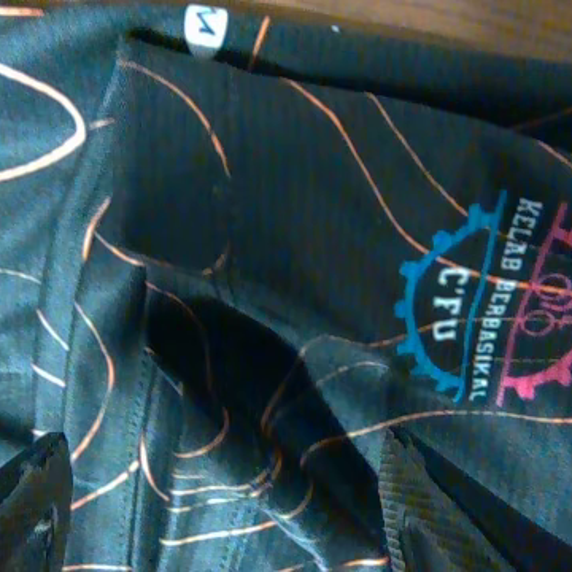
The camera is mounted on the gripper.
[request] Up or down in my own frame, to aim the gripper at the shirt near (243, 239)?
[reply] It's up.
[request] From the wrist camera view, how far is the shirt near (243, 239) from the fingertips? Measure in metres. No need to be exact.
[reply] 0.05 m in a straight line.
